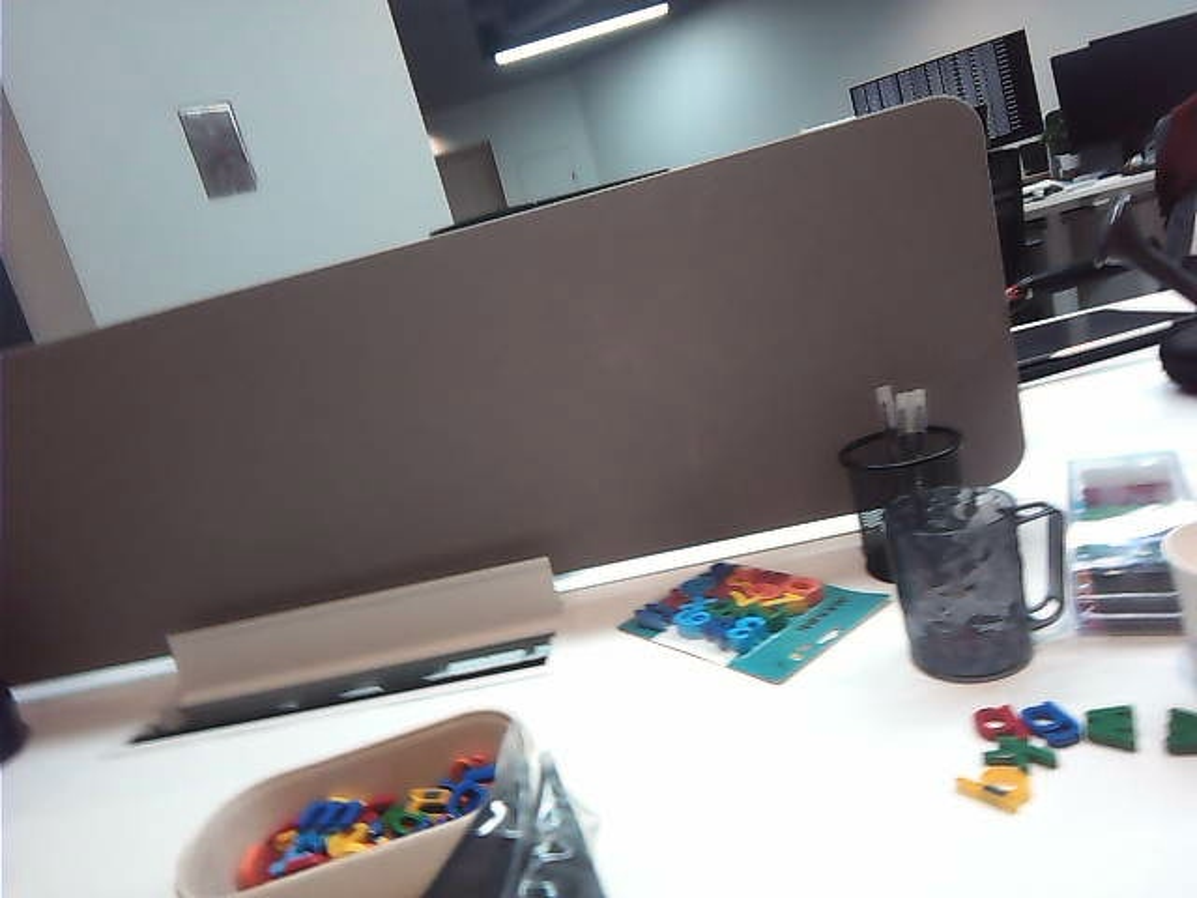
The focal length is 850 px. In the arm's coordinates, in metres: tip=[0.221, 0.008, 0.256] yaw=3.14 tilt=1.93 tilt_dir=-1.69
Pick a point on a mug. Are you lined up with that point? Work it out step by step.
Mug: pixel (954, 534)
Where the gripper would land if it went straight down: below the picture
Error right in the picture ~ 0.173 m
Error up in the picture ~ 0.384 m
Picture right, in the arm's axes = (cos(yaw), sin(yaw)) = (cos(3.14), sin(3.14)) = (-1.000, 0.002)
Picture up, in the arm's axes = (-sin(yaw), cos(yaw)) = (-0.002, -1.000)
Move = error right * picture right + error up * picture up = 0.173 * (-1.000, 0.002) + 0.384 * (-0.002, -1.000) = (-0.174, -0.384) m
New position = tip + move = (0.221, 0.008) + (-0.174, -0.384) = (0.047, -0.376) m
Distance to move = sqrt((-0.174)**2 + (-0.384)**2) = 0.422 m
Lined up (within 0.02 m)? 0.422 >= 0.02, so no
